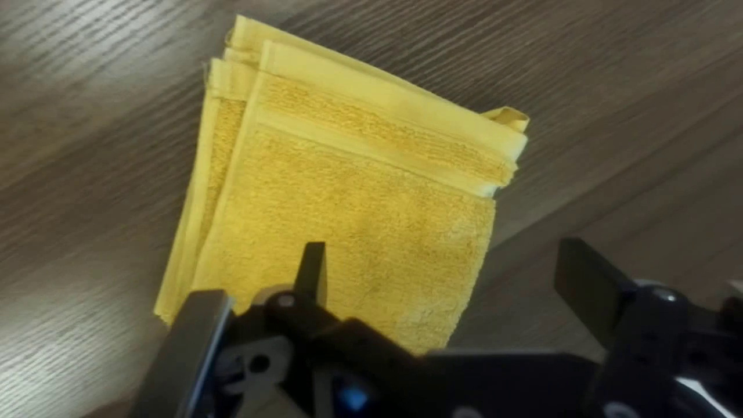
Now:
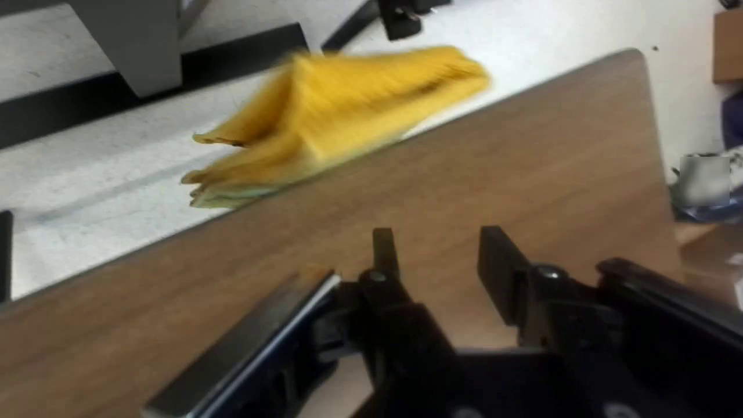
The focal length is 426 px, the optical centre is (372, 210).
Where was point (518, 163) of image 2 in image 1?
out of view
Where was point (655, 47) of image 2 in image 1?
out of view
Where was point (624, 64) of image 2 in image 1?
out of view
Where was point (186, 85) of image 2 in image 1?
out of view
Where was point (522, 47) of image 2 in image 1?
out of view
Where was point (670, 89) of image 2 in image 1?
out of view
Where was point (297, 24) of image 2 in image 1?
out of view
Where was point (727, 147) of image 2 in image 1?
out of view
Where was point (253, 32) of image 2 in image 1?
out of view
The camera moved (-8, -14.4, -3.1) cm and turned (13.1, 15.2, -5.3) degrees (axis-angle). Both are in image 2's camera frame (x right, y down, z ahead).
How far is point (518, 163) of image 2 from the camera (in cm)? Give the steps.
Match in image 1: out of view, so can't triangulate
Depth by eye ≈ 28.7 cm
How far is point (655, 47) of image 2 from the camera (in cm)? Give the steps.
Match in image 1: out of view, so can't triangulate
Depth by eye ≈ 136.0 cm
